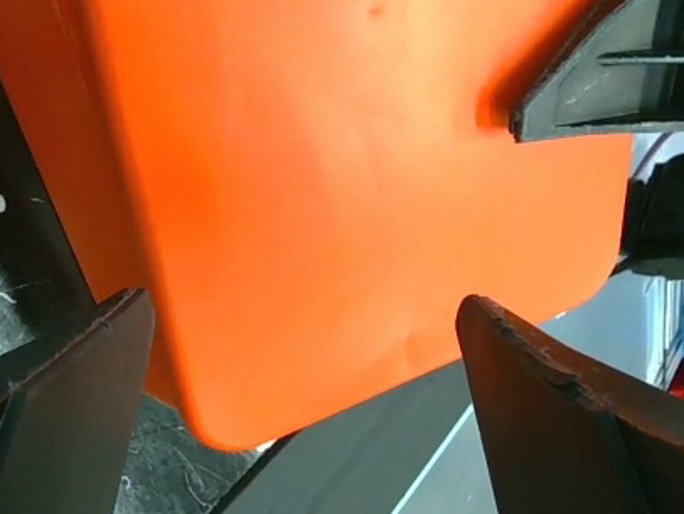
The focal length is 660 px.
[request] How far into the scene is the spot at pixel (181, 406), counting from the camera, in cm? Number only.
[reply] 19.5
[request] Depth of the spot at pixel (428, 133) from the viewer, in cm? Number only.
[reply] 19.8
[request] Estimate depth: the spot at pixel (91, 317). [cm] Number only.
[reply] 12.1
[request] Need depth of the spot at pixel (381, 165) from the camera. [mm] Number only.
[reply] 194
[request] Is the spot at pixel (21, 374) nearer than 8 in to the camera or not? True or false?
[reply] True.
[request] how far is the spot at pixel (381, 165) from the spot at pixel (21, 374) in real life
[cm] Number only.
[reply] 12.5
